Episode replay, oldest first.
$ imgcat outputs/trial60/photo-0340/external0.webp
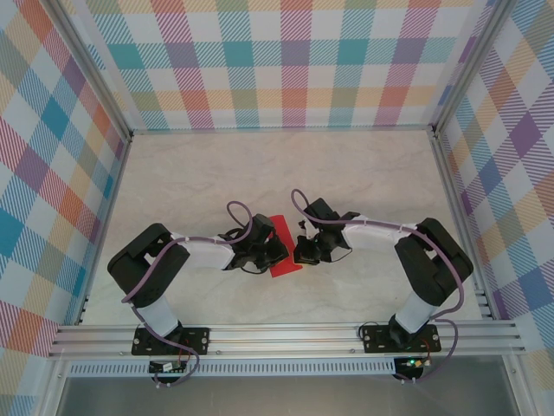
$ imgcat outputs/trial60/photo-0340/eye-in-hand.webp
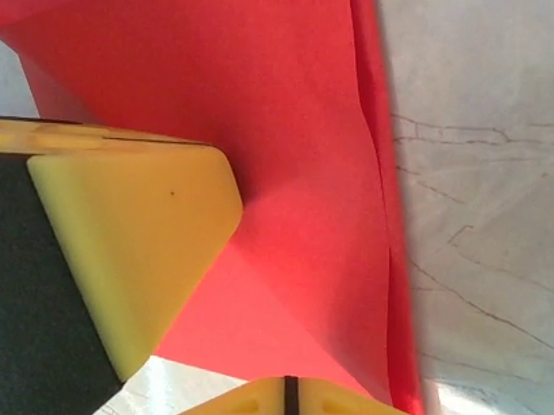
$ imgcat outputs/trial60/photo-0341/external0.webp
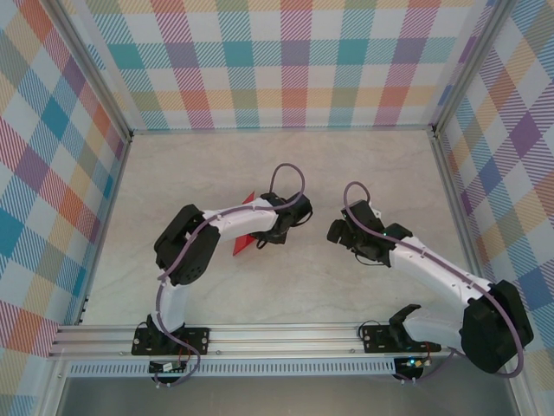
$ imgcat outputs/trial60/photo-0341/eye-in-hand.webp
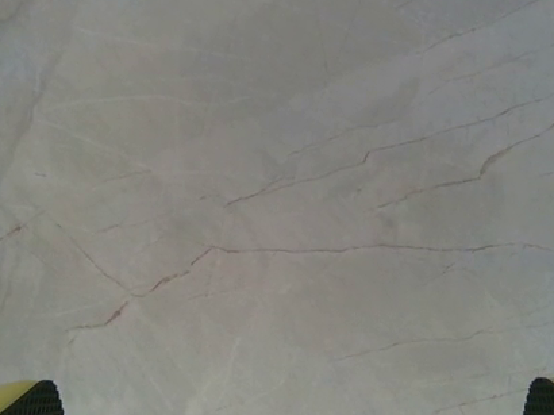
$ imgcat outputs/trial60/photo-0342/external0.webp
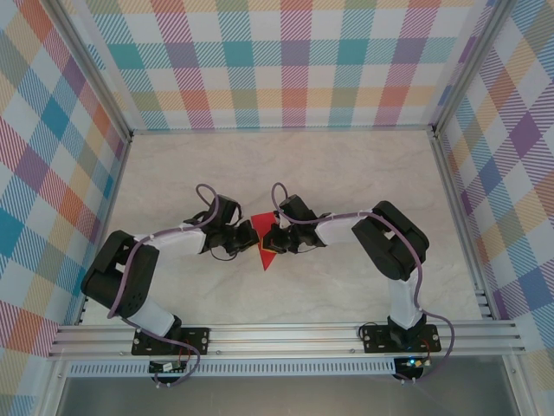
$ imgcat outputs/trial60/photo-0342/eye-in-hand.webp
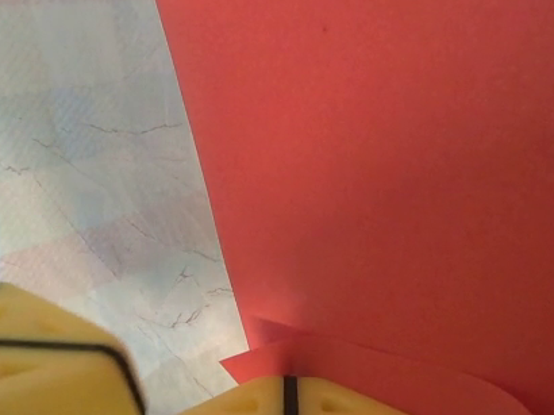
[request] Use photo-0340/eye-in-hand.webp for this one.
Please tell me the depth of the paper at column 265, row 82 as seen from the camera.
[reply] The depth is 89 mm.
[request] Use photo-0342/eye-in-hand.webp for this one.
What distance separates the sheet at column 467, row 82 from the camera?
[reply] Maybe 54 mm.
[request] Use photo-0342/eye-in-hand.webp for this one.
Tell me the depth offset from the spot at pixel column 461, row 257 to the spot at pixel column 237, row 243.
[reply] Roughly 33 mm farther from the camera.
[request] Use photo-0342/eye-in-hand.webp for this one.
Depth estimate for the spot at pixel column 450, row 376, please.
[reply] It's about 66 mm away.
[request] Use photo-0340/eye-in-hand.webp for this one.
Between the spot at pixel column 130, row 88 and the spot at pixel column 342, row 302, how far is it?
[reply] Close to 60 mm.
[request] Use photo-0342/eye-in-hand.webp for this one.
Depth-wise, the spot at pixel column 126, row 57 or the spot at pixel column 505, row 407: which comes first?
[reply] It looks like the spot at pixel column 505, row 407 is nearer.
